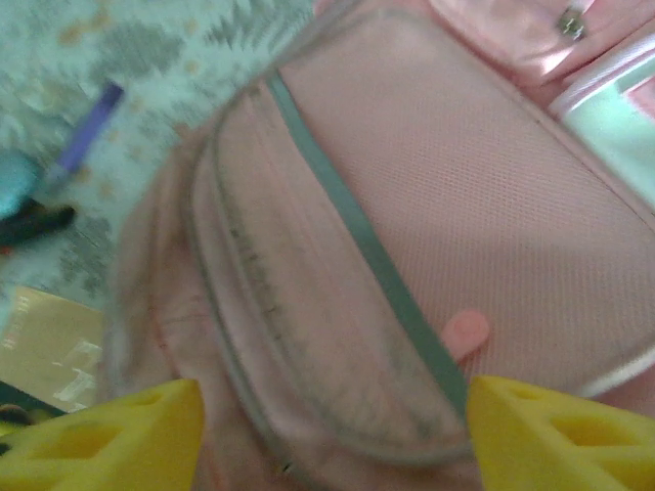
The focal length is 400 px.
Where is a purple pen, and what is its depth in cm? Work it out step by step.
Position in the image: (69, 163)
Edges: (46, 194), (120, 87)
Size in pixels = √((120 - 46)² + (194 - 87)²) = 130 px
Actual size ≈ 11.9 cm
Distance = focal length · actual size / size in pixels = 400 · 11.9 / 130 = 36.6 cm
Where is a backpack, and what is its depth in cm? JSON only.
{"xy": [381, 230], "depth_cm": 18.1}
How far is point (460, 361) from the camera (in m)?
0.15
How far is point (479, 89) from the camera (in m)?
0.19
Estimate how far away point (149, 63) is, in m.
0.38
